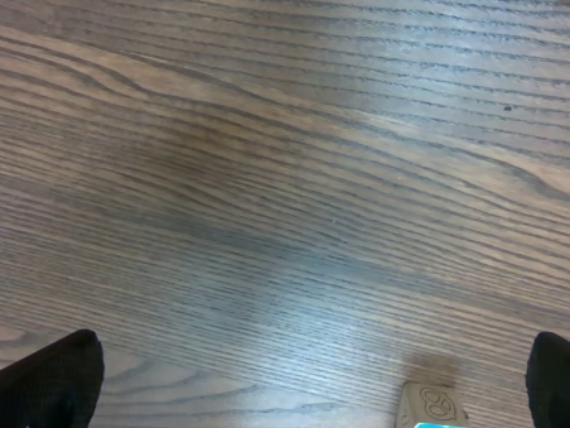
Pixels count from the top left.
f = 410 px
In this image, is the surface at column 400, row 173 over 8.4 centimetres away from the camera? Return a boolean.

True

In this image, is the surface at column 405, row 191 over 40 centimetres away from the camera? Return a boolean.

False

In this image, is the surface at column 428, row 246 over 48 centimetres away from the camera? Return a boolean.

False

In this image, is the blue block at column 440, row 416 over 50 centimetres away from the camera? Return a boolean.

False

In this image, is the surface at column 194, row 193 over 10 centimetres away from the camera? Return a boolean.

True

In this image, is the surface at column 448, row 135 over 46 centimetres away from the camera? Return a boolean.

False

